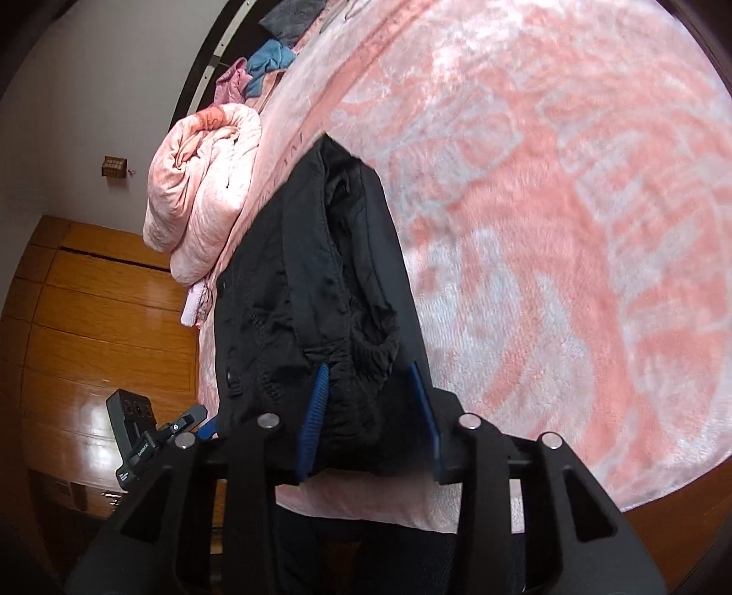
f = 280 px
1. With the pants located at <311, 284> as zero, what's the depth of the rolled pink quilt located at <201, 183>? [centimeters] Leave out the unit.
59.1
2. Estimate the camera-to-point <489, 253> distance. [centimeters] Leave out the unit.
13.8
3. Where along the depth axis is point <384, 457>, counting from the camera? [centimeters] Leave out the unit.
13.2
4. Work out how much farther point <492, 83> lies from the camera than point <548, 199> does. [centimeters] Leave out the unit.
3.0
